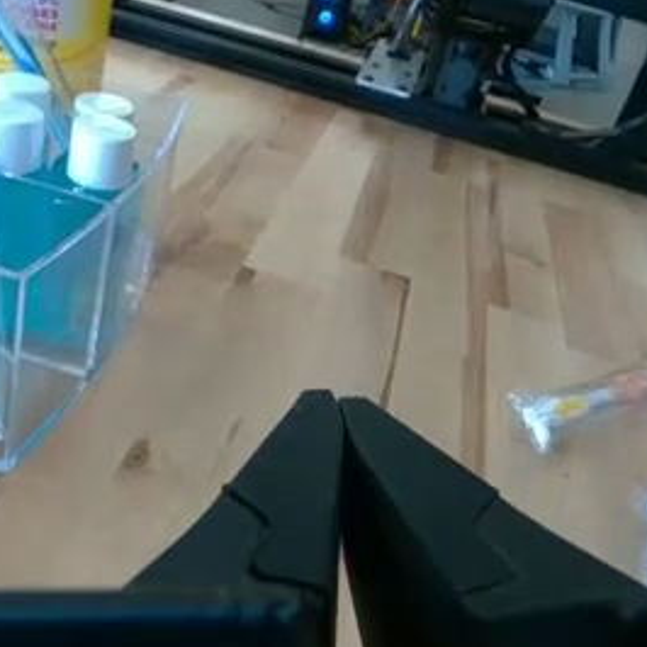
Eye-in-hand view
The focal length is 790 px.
Teleop here, how wide is the white cap near (x=103, y=134) so I can set the jaws in m? Digits only. 0.022
